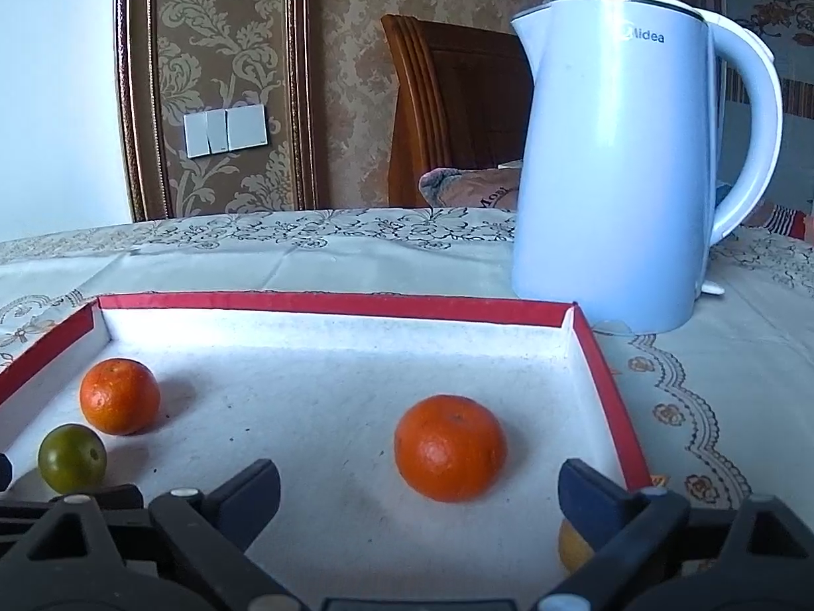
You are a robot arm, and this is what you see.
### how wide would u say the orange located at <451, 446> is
Roughly 1.6 inches.

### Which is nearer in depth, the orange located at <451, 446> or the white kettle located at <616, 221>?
The orange.

